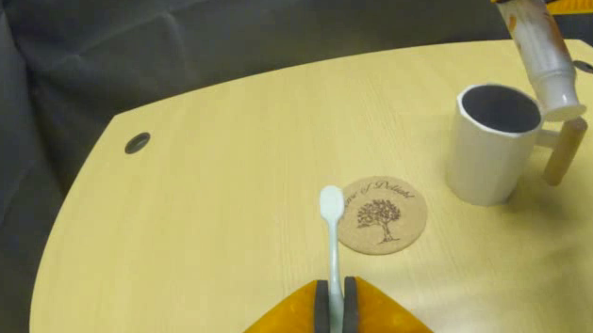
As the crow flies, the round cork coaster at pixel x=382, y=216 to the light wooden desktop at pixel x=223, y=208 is 17.2 cm.
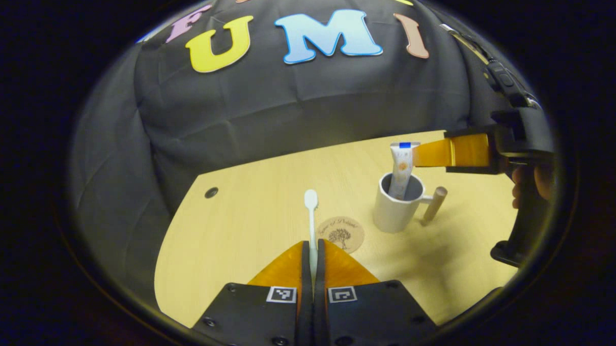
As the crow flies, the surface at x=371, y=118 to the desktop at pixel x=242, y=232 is 69.3 cm.
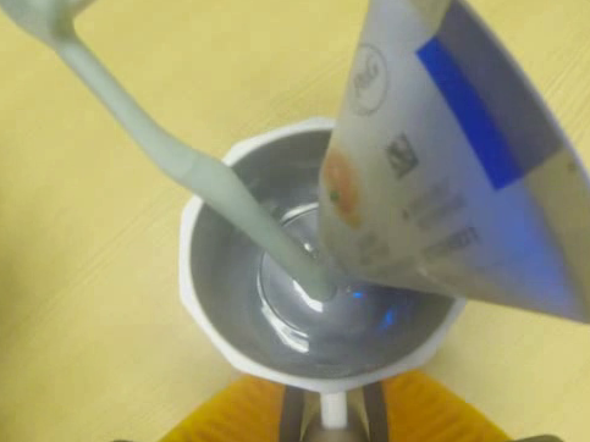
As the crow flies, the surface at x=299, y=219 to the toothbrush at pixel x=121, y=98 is 9.1 cm.
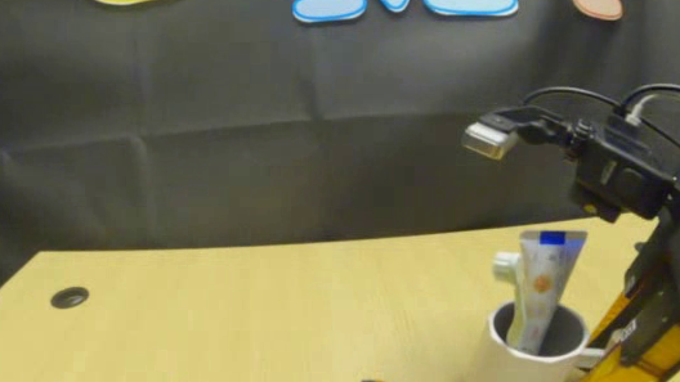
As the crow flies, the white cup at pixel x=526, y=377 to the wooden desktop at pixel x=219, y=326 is 35.2 cm.
